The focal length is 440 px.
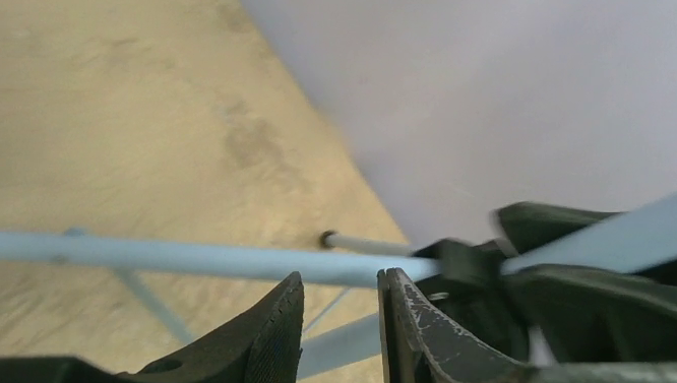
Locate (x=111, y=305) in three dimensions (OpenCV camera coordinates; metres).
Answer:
(-0.156, 0.079, 0.308)

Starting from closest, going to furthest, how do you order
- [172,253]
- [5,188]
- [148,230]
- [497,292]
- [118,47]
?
1. [497,292]
2. [172,253]
3. [5,188]
4. [148,230]
5. [118,47]

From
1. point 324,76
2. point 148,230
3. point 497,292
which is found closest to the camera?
point 497,292

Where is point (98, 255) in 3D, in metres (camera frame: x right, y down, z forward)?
(-0.097, 0.026, 0.182)

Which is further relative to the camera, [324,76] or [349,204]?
[324,76]

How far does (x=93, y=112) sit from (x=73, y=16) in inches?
3.82

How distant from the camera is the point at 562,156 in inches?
20.25

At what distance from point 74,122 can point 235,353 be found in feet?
1.113

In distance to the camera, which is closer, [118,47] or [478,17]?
[118,47]

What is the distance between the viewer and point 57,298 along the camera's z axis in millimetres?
289

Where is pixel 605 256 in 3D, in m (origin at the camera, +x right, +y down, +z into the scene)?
(0.087, 0.021, 0.135)

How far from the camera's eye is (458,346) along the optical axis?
0.259ft

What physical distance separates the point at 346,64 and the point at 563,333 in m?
0.500

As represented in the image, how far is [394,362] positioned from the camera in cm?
9.2

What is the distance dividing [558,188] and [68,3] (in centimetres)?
55.2

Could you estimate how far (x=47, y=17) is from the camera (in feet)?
1.241

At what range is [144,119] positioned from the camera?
399 mm

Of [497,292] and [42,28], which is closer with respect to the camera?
[497,292]

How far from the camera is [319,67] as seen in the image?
23.93 inches

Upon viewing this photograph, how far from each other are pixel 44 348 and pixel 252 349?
0.257 m

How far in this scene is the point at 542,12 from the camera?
1.532 feet

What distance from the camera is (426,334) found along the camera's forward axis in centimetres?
8.6

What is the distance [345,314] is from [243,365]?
400 millimetres
